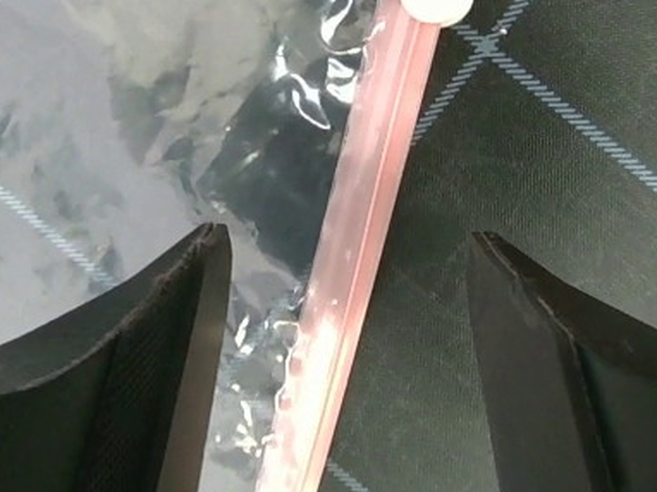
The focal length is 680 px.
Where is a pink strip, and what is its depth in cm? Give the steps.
Location: (401, 43)
Opposite edges: (320, 240), (379, 256)
Apparent size = sqrt((379 - 320)**2 + (256 - 240)**2) = 61 px
Real size ~ 1.5 cm
Distance = focal length * real size / apparent size = 680 * 1.5 / 61 = 16.7 cm
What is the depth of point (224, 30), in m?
0.16
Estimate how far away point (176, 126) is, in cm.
17.0
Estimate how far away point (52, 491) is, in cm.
6.3
